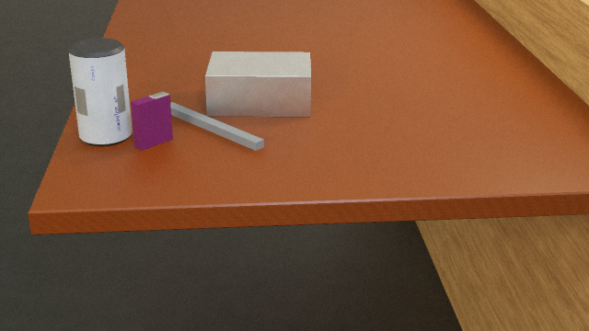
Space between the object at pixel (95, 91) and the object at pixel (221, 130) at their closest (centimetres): 7.0
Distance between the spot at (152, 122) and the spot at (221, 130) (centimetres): 9.1
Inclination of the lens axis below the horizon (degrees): 27
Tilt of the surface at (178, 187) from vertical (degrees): 90
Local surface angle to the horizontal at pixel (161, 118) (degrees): 90
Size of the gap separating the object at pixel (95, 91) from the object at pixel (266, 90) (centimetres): 10.6
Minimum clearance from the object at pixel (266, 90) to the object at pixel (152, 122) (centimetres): 7.9
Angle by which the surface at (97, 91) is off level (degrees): 90
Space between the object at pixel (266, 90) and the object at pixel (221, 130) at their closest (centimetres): 1.5
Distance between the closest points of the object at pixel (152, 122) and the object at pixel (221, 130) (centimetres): 4.9
